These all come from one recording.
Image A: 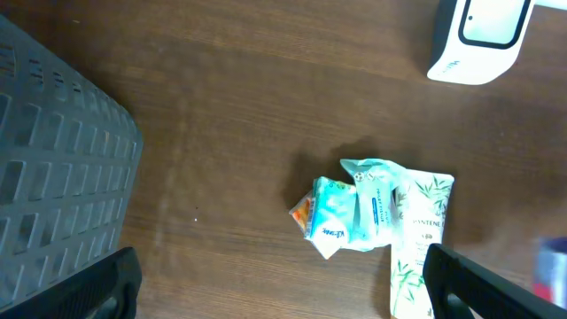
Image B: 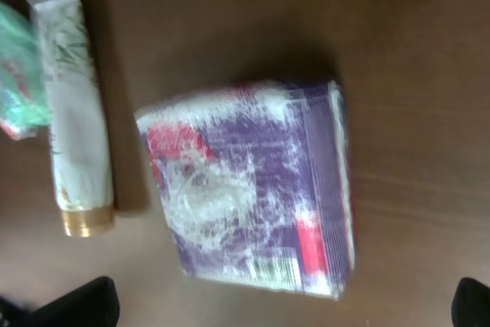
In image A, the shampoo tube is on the right.
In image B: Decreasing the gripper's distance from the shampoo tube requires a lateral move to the left.
